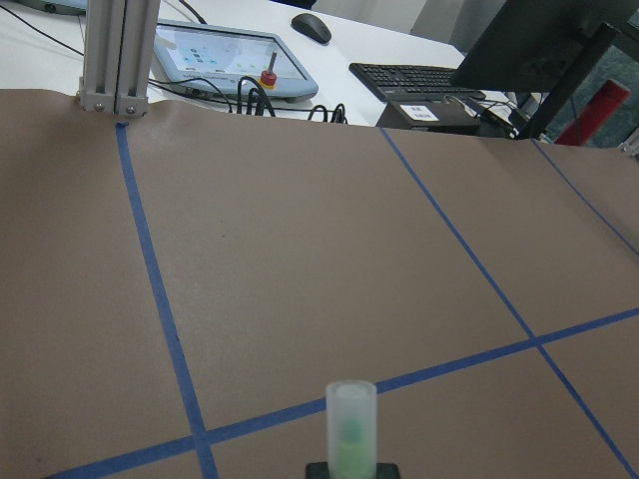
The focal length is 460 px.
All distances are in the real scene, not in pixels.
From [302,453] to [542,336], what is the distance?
0.34 meters

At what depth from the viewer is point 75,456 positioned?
0.952 ft

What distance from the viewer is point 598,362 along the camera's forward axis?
55.4 cm

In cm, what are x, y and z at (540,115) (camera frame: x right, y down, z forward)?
(49.9, -28.5, 104.4)

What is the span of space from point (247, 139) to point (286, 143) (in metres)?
0.06

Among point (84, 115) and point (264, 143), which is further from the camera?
point (264, 143)

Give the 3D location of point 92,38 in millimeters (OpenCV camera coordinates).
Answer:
(-221, -198, 449)

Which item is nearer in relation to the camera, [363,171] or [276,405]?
[276,405]

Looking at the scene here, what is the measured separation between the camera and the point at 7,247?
14.45 inches

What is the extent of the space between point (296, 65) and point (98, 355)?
2.518ft

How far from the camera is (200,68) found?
2.648 feet

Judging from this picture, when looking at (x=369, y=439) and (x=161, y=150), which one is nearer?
(x=369, y=439)

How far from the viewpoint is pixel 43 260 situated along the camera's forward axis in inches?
14.61

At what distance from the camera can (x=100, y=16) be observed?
1.428ft

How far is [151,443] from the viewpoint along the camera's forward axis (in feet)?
1.02

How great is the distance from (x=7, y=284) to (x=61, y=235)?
0.203 feet

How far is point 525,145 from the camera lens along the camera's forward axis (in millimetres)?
935

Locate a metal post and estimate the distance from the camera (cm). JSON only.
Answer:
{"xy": [119, 56], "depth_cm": 47.1}
